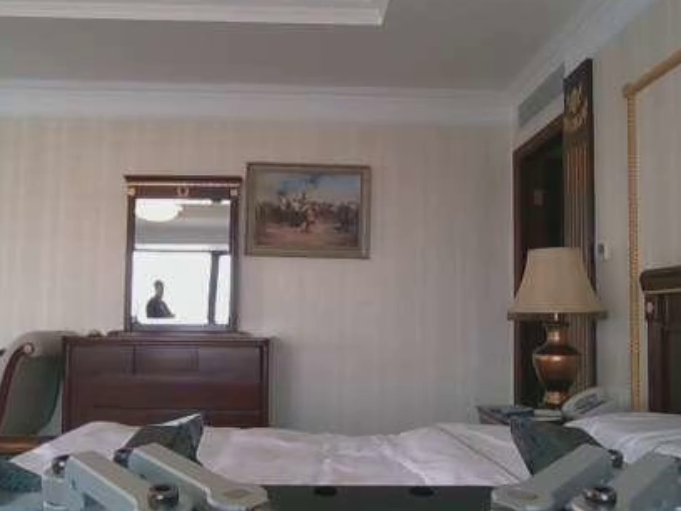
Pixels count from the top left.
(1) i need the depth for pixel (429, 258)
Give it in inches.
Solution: 168.8 in
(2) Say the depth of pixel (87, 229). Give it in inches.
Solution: 164.1 in
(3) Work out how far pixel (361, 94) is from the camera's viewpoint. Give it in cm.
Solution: 435.5 cm
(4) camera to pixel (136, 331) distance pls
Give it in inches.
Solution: 158.8 in
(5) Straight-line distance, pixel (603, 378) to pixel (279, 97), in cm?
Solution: 263.3 cm
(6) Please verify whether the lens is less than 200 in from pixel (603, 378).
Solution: yes
